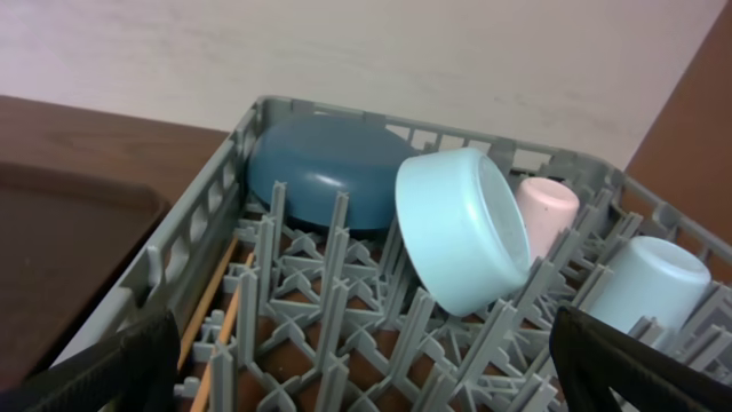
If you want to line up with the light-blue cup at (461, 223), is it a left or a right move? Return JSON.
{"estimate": "right"}

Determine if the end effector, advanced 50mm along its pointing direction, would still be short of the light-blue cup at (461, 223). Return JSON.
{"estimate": true}

